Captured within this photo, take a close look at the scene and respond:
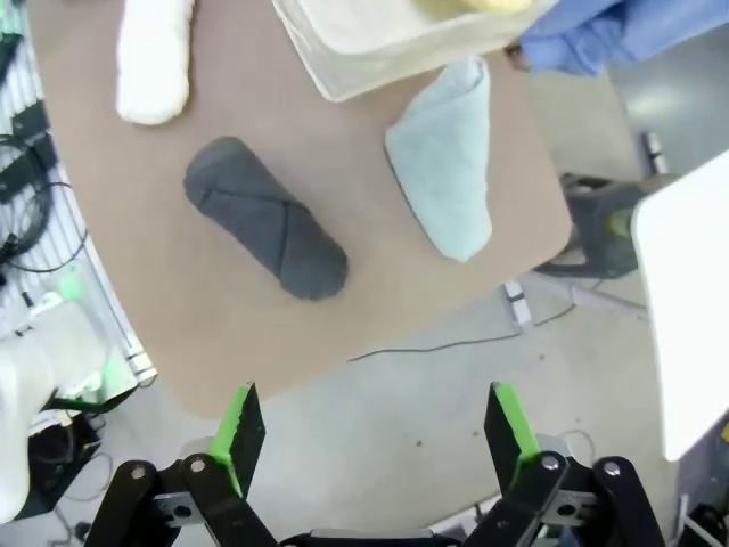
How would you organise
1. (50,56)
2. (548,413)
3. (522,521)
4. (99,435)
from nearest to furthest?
(522,521) → (50,56) → (99,435) → (548,413)

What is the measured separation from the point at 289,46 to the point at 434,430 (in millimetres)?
1449

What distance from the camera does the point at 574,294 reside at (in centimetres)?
103.6

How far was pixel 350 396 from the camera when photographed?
1.478m

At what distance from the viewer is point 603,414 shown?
1.681 meters

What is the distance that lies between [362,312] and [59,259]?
21.03 inches

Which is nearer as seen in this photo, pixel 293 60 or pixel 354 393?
pixel 293 60

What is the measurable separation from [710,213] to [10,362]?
114.9 cm

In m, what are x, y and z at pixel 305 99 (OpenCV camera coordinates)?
(-0.072, -0.221, 0.461)

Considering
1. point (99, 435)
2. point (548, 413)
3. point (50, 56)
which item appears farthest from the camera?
point (548, 413)

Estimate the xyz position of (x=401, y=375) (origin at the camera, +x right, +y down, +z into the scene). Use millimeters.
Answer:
(131, 337, 1494)

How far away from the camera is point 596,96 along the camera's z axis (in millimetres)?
1450

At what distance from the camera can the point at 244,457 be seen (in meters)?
0.113

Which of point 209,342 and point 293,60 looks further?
point 209,342

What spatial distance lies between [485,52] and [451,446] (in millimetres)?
1473

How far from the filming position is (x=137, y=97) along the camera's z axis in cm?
36.4

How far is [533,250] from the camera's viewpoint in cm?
53.3

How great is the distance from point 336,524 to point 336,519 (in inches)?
1.35

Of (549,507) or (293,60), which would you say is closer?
(549,507)

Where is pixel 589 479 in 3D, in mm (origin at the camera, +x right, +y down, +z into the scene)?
(58, 51, 88)

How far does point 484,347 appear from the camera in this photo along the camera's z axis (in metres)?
1.528

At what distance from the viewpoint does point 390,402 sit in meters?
1.504

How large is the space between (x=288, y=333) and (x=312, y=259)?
12.8 cm
